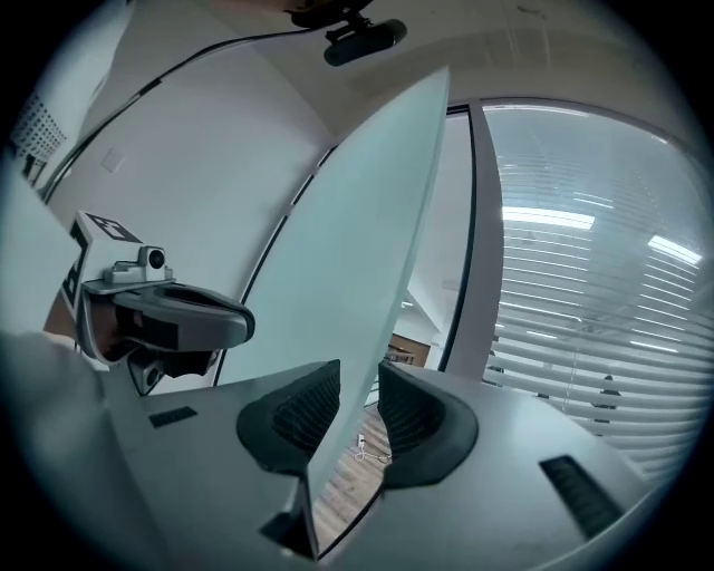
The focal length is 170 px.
1. does point column 293, row 387 sit closer to the lens than point column 214, row 325 does
Return a boolean.
True
2. How much distance separates the camera from point column 460, row 402? Roughly is fine.
About 2 inches.
3. dist point column 293, row 387 to point column 460, row 402? Roughly is fine.
About 3 inches.
